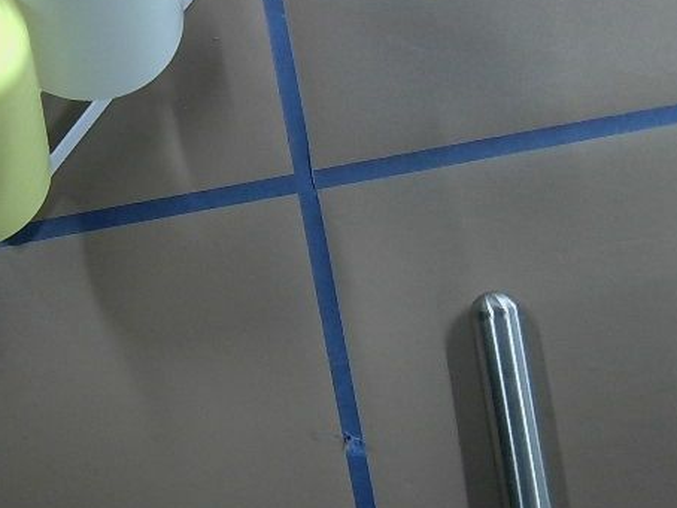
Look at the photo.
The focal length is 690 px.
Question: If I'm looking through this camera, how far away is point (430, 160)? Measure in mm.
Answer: 354 millimetres.

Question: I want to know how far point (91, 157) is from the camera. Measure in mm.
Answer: 341 millimetres.

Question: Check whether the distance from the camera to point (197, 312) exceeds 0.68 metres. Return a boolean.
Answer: False

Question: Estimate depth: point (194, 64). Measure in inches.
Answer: 13.7 inches.

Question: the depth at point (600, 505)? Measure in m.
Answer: 0.351 metres.

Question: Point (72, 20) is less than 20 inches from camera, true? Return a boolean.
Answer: True

